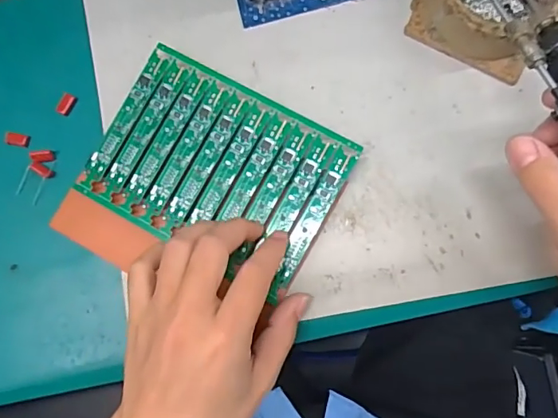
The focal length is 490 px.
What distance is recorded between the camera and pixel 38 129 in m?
0.36

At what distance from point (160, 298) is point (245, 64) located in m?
0.18

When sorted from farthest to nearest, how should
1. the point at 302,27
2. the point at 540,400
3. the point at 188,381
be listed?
the point at 302,27, the point at 540,400, the point at 188,381

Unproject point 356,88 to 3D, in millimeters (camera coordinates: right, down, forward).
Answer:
(56, -86, 351)

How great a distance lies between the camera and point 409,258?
330 mm

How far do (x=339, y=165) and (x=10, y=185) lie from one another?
0.24m

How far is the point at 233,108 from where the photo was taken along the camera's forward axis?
0.34 meters

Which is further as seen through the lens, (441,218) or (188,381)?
(441,218)

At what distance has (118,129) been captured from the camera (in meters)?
0.35

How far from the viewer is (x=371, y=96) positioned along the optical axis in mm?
349

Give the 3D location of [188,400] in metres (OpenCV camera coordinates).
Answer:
(-0.049, 0.104, 0.265)

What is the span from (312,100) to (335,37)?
0.167 feet

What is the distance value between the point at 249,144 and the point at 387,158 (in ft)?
0.32

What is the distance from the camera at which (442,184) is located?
33.5cm

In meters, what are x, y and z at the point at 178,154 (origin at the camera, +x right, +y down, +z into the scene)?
(-0.070, -0.038, 0.342)

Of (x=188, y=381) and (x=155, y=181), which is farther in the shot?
(x=155, y=181)

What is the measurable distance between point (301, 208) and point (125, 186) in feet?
0.41

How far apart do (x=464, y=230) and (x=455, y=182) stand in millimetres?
33

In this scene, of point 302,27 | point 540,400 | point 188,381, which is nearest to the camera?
point 188,381

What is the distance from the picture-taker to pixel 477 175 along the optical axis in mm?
333

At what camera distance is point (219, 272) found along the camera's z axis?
0.921ft

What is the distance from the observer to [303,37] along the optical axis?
1.186 feet

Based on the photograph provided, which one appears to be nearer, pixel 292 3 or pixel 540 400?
pixel 540 400
